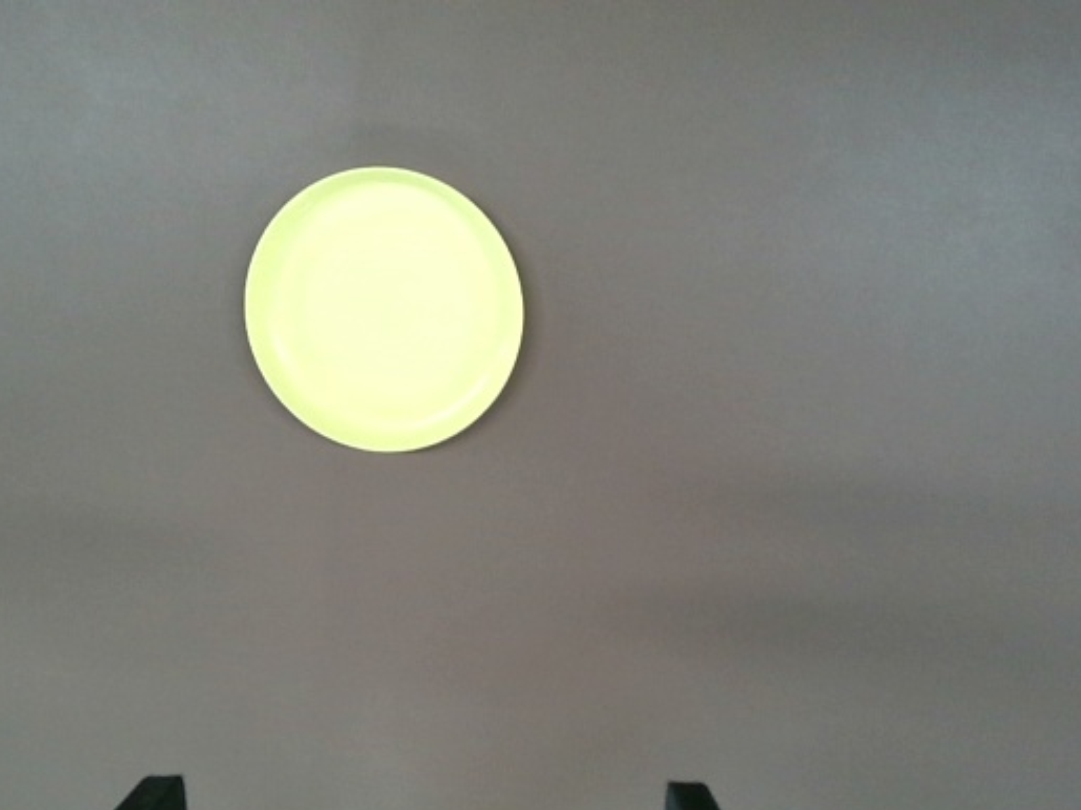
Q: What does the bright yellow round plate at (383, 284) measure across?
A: Close to 18.4 cm.
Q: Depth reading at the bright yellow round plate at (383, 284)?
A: It's about 54.7 cm away.
